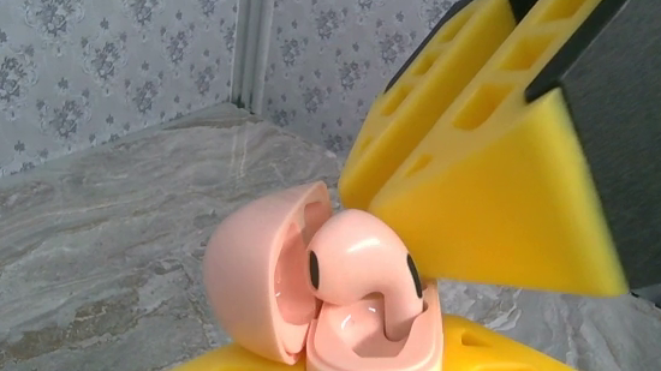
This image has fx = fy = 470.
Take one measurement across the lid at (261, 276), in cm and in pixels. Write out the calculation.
Physical span ≈ 2.5 cm
Opposite edges: (251, 351), (273, 194)
Apparent span = √((273 - 251)² + (351 - 194)²) = 159 px
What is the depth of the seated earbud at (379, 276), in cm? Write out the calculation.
Physical span ≈ 2.0 cm
Opposite edges: (312, 238), (422, 300)
Apparent span = √((422 - 312)² + (300 - 238)²) = 126 px
Depth = focal length · physical span / apparent span = 470 · 2.0 / 126 = 7.5 cm
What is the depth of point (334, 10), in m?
0.73
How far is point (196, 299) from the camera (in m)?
0.43
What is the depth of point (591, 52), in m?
0.06
